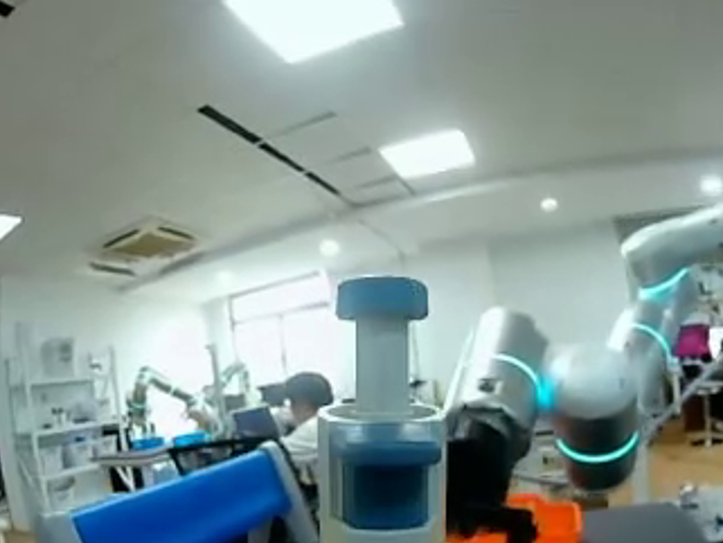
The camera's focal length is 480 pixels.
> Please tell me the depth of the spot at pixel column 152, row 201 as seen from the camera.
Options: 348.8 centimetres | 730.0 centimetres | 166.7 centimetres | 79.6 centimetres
348.8 centimetres
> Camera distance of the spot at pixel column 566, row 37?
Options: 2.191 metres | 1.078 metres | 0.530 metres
2.191 metres
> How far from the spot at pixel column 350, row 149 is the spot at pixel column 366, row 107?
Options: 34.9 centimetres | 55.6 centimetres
55.6 centimetres
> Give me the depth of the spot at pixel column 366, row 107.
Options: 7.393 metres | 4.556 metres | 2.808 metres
2.808 metres
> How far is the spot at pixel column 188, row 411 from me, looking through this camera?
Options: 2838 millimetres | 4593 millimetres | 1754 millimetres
2838 millimetres
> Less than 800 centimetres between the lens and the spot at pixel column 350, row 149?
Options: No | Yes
Yes
